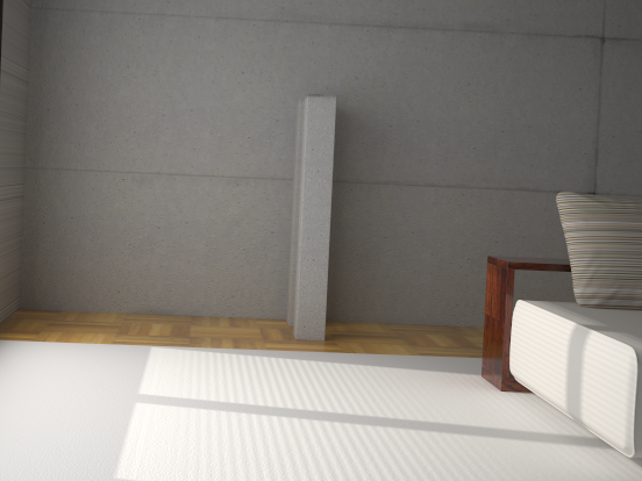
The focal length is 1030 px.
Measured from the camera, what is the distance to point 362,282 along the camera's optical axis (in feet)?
26.5

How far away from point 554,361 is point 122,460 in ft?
7.10

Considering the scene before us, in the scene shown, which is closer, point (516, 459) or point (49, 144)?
point (516, 459)

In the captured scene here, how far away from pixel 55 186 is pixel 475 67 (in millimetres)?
3381

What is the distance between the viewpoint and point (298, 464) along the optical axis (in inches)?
163

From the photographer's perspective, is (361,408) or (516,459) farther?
(361,408)

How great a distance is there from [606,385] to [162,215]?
4292mm

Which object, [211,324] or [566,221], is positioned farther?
[211,324]

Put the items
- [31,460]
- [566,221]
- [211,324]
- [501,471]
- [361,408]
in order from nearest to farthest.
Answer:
1. [31,460]
2. [501,471]
3. [361,408]
4. [566,221]
5. [211,324]

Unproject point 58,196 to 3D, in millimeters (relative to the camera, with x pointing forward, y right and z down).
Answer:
(7768, -2012, -334)

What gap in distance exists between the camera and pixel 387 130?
26.3 ft

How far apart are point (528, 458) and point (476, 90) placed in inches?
166

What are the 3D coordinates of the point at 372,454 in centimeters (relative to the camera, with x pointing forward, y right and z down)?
(433, 21, 89)

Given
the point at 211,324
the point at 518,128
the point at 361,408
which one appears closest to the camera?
the point at 361,408

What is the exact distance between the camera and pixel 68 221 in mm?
7791

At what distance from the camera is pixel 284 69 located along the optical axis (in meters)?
7.89

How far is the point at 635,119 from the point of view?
8.24 meters

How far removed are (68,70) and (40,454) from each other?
4342mm

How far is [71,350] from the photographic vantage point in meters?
6.24

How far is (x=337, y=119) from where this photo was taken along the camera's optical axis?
7974 mm

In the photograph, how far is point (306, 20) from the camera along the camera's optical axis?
25.9 ft

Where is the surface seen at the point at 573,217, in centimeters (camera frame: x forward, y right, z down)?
(570, 137, -13)

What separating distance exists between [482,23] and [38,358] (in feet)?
14.1
